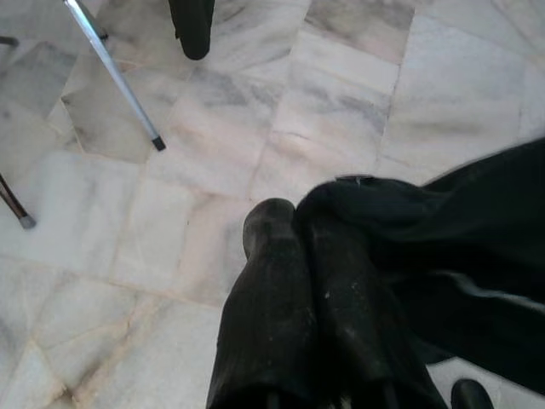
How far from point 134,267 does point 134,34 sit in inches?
25.67

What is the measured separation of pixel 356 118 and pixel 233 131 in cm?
30.3

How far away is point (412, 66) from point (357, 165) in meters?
0.33

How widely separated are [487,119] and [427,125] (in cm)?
15.0

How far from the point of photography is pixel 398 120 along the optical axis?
0.83 metres

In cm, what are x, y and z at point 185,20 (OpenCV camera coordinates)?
(-18.9, -41.4, 74.7)

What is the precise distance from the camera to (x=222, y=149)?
816 mm

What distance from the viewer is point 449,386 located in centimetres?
64.9

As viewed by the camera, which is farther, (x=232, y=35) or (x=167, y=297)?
(x=232, y=35)

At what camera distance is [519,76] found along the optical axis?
85.6 centimetres

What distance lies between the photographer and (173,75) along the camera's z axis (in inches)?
35.07

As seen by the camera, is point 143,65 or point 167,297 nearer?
point 167,297

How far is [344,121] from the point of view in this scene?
0.83 metres

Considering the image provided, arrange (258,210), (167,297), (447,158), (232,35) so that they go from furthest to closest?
(232,35) → (447,158) → (167,297) → (258,210)

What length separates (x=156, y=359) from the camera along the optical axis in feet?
2.16

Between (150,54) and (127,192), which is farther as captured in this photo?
(150,54)

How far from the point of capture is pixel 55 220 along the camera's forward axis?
764mm

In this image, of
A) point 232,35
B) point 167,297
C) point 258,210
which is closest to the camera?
point 258,210

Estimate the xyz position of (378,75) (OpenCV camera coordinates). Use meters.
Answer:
(0.278, -0.342, 0.871)

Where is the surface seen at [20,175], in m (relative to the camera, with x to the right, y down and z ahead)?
(-0.596, -0.080, 0.808)

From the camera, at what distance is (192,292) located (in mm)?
696

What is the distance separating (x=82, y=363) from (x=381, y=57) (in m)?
0.98

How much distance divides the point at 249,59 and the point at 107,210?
1.723 ft
